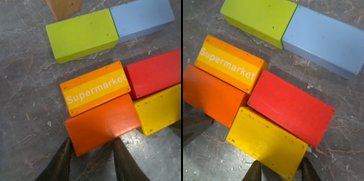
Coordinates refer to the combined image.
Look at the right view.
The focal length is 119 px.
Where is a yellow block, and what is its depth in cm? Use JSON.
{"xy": [266, 143], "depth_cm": 9.0}
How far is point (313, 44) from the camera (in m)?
0.09
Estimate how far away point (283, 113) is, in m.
0.09
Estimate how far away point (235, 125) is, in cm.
9.4
